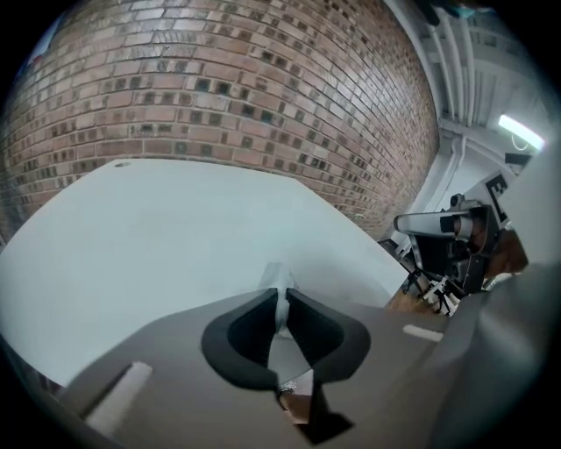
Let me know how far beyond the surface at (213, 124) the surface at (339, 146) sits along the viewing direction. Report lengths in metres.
0.262 meters
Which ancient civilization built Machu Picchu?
The Inca
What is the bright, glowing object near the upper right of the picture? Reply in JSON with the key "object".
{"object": "ceiling light"}
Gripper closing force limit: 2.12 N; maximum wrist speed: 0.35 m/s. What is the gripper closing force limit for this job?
2.12 N
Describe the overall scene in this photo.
A wide-angle view looks past a dark gripper toward a large, mostly bare white surface. Behind it is a wall of reddish bricks with some darker patches. On the right, there is robotic-looking equipment, with pipes and a bright light overhead.
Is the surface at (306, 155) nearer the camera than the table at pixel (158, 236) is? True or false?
false
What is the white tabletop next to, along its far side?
The white tabletop is next to a brick wall.
